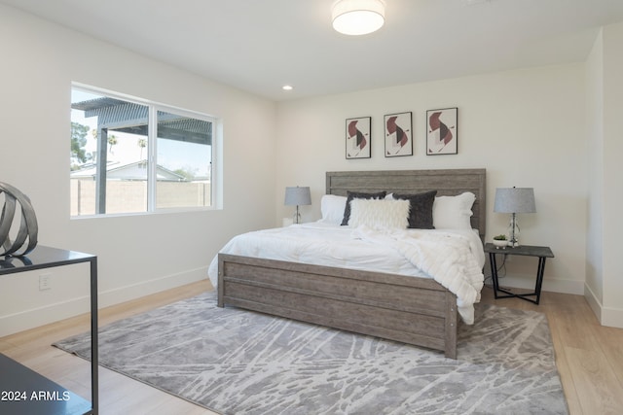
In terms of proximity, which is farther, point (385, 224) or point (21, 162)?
point (385, 224)

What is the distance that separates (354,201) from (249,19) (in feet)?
6.57

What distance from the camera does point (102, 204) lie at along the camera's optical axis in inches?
130

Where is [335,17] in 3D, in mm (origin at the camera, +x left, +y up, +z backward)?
(-164, 1306, -2449)

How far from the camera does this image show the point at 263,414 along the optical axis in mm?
1663

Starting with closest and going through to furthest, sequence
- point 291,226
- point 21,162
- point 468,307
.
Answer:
point 468,307
point 21,162
point 291,226

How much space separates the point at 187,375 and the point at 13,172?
1.99m

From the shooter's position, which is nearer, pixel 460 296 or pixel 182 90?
pixel 460 296

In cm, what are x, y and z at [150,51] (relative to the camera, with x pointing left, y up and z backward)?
(153, 148, -339)

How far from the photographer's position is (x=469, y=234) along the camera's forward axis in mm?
3275

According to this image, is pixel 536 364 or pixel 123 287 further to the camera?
pixel 123 287

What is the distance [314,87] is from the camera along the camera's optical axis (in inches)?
179

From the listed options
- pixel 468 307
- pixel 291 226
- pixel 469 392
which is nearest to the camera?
pixel 469 392

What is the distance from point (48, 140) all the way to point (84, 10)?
1026mm

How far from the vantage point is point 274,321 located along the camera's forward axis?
9.34ft

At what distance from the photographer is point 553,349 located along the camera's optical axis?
2.36 metres

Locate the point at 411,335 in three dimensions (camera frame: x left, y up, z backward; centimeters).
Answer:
(-65, -84, -233)

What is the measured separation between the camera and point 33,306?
2717 millimetres

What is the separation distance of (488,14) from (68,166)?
3.49 meters

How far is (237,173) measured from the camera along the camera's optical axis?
183 inches

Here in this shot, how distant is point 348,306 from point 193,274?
7.36ft

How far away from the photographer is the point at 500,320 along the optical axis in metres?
2.90

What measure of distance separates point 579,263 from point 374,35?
10.0 feet
